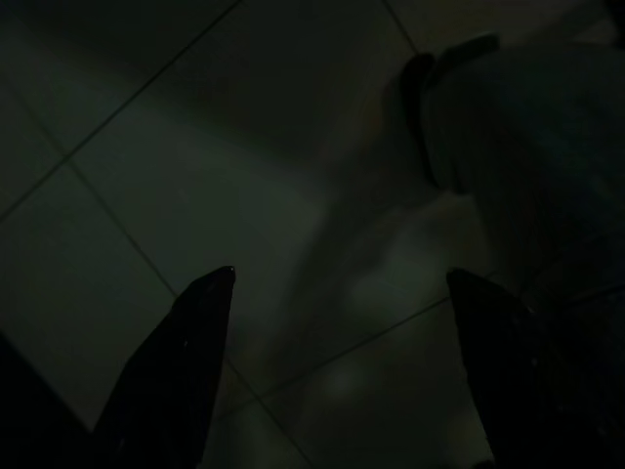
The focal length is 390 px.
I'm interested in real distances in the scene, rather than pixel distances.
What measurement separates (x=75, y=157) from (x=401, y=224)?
49.6cm

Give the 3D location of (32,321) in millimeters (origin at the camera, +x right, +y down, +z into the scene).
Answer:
(-557, 173, 768)

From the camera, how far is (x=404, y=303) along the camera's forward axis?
1.919 feet

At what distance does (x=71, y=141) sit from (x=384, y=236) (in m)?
0.484

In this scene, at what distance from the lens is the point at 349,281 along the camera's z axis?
0.583 m

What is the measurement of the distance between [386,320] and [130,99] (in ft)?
1.622

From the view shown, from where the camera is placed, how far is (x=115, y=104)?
0.557 metres

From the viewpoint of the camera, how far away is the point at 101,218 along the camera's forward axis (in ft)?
2.043

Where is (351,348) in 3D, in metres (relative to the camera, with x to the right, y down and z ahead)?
(0.060, 0.179, 0.620)

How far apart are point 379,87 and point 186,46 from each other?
0.264m

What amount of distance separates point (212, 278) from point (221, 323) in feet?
0.037

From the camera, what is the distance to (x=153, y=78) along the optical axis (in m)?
0.540

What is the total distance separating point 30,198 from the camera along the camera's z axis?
2.028ft

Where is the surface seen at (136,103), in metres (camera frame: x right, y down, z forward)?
(-0.252, -0.188, 0.553)

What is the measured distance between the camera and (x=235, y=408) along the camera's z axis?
2.225ft

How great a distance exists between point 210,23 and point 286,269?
351 mm

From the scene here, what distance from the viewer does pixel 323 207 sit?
1.828ft

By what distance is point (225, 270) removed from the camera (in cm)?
10.8
